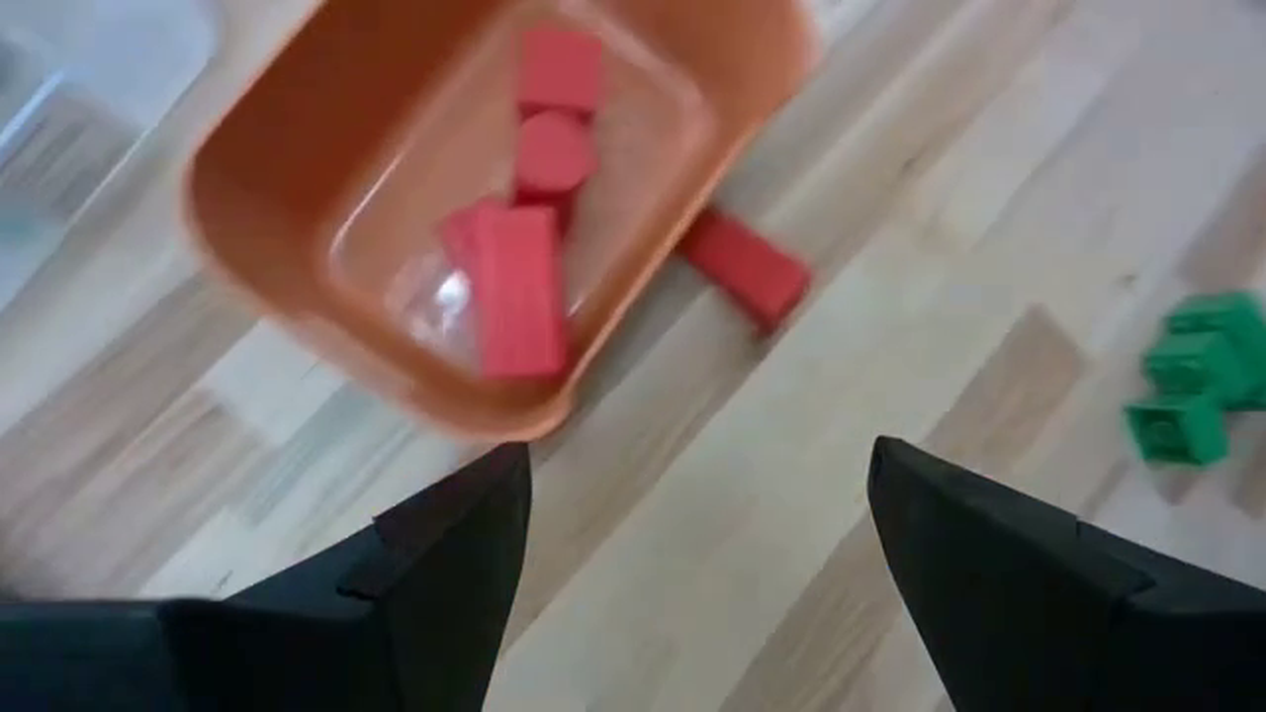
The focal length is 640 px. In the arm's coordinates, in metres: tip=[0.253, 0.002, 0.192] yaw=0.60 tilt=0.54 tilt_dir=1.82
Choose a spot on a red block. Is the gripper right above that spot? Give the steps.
Red block: at (754, 269)
Going straight down, the gripper lands at: (578, 469)
Error right in the image ≈ 0.077 m
Error up in the image ≈ 0.091 m
Image right, in the arm's axes = (cos(yaw), sin(yaw)) = (cos(0.60), sin(0.60)) = (0.825, 0.565)
Image up, in the arm's axes = (-sin(yaw), cos(yaw)) = (-0.565, 0.825)
Move = error right * image right + error up * image up = 0.077 * (0.825, 0.565) + 0.091 * (-0.565, 0.825) = (0.012, 0.119) m
New position = tip + move = (0.253, 0.002) + (0.012, 0.119) = (0.265, 0.121) m
Length of the move = sqrt(0.012^2 + 0.119^2) = 0.120 m
Lined up (within 0.02 m)? 0.120 >= 0.02, so no
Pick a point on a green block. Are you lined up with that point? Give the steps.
Green block: at (1175, 422)
Going straight down, the gripper lands at: (578, 469)
Error right in the image ≈ 0.292 m
Error up in the image ≈ 0.022 m
Image right, in the arm's axes = (cos(yaw), sin(yaw)) = (cos(0.60), sin(0.60)) = (0.825, 0.565)
Image up, in the arm's axes = (-sin(yaw), cos(yaw)) = (-0.565, 0.825)
Move = error right * image right + error up * image up = 0.292 * (0.825, 0.565) + 0.022 * (-0.565, 0.825) = (0.228, 0.183) m
New position = tip + move = (0.253, 0.002) + (0.228, 0.183) = (0.481, 0.185) m
Length of the move = sqrt(0.228^2 + 0.183^2) = 0.292 m
Lined up (within 0.02 m)? 0.292 >= 0.02, so no
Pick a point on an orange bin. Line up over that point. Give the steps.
Orange bin: at (362, 141)
Going straight down, the gripper lands at: (578, 469)
Error right in the image ≈ -0.095 m
Error up in the image ≈ 0.137 m
Image right, in the arm's axes = (cos(yaw), sin(yaw)) = (cos(0.60), sin(0.60)) = (0.825, 0.565)
Image up, in the arm's axes = (-sin(yaw), cos(yaw)) = (-0.565, 0.825)
Move = error right * image right + error up * image up = -0.095 * (0.825, 0.565) + 0.137 * (-0.565, 0.825) = (-0.156, 0.059) m
New position = tip + move = (0.253, 0.002) + (-0.156, 0.059) = (0.097, 0.061) m
Length of the move = sqrt((-0.156)^2 + 0.059^2) = 0.167 m
Lined up before moving (within 0.02 m)? 0.167 >= 0.02, so no
